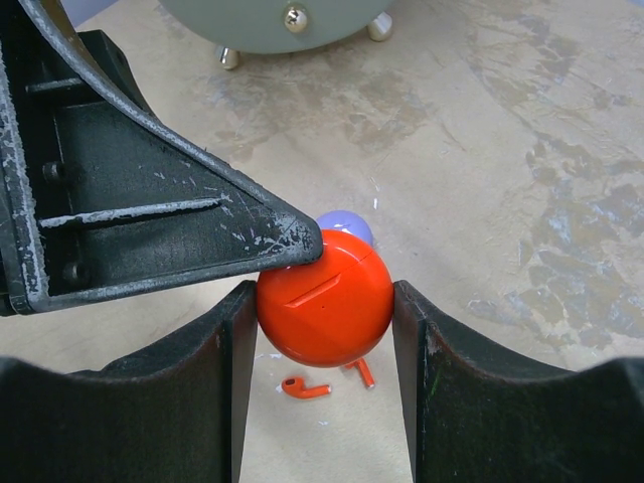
* **the point at (22,357) range from camera:** 12.0 in.
* **the point at (362,85) z-depth:** 14.6 in.
* **closer to camera (the point at (521,327) vs the point at (114,204)):** The point at (114,204).
* **depth of the point at (292,132):** 14.1 in.
* **straight-line distance the point at (521,327) to the point at (114,204):** 10.1 in.
* **Euclidean distance the point at (349,311) to the point at (362,85):** 11.7 in.
